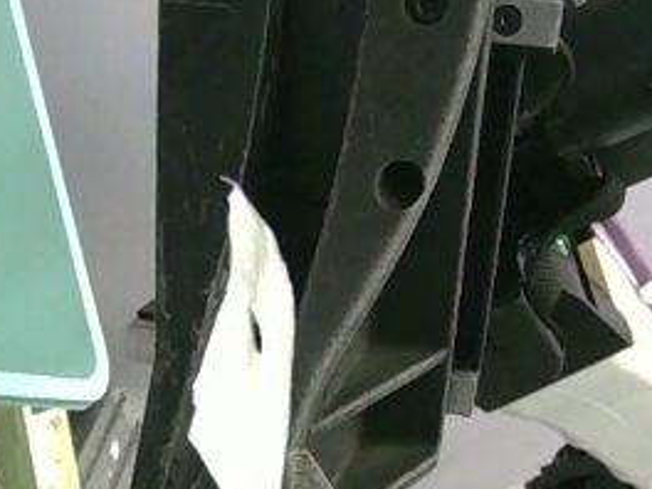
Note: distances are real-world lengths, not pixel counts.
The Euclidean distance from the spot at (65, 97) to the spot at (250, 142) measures 62 cm.
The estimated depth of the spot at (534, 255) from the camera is 32 cm.
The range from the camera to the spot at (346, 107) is 20 cm.
